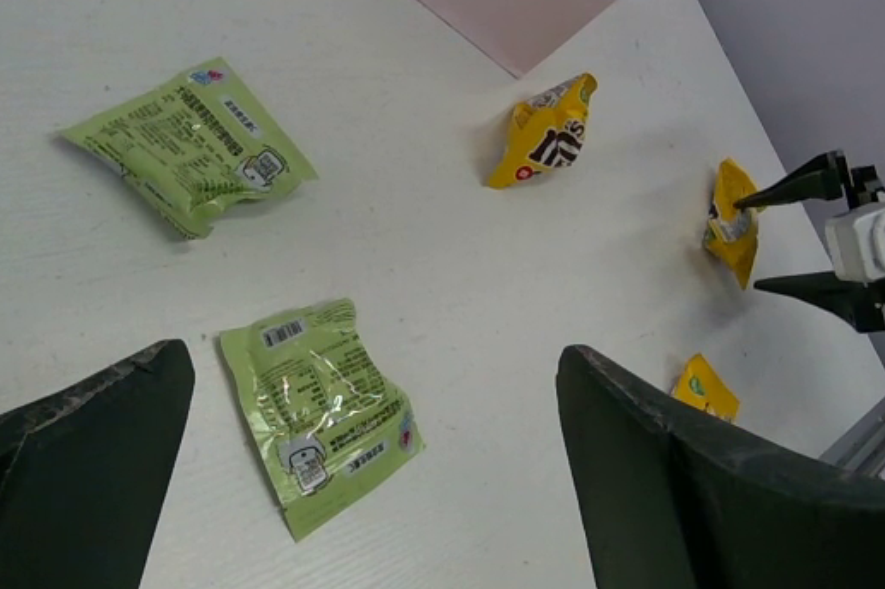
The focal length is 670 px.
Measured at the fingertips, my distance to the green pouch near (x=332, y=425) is 19.2cm.
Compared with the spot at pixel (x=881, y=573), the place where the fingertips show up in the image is higher.
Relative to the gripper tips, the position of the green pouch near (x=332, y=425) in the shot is lower.
